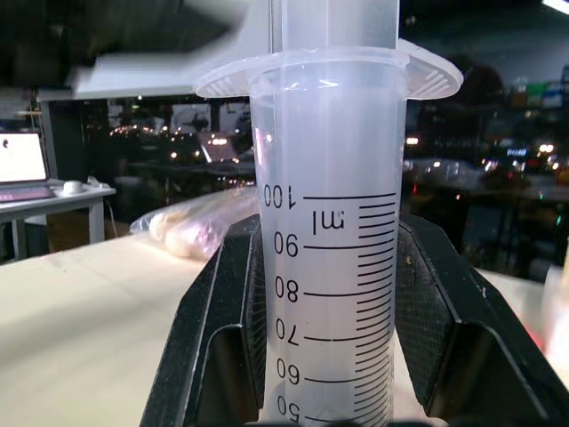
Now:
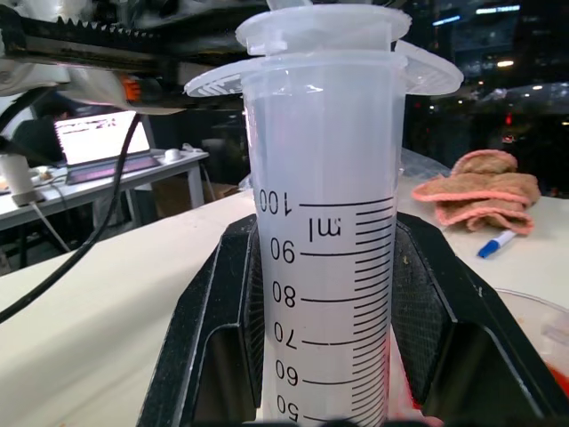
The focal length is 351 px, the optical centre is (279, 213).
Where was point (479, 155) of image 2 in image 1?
hidden
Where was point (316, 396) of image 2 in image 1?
moved
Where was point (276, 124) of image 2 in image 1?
moved
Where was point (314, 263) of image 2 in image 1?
moved
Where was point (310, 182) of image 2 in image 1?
moved
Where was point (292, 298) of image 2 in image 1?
moved
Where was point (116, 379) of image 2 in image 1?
out of view
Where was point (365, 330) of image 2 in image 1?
moved
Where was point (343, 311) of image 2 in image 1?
moved
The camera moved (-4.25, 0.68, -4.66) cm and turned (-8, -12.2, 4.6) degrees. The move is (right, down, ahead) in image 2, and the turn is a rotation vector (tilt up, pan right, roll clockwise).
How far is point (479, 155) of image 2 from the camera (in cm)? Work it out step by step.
In image 1: hidden, so can't triangulate
Depth: about 53.9 cm
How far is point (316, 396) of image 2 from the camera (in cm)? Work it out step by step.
In image 1: it moved, so can't triangulate
Depth: about 8.1 cm
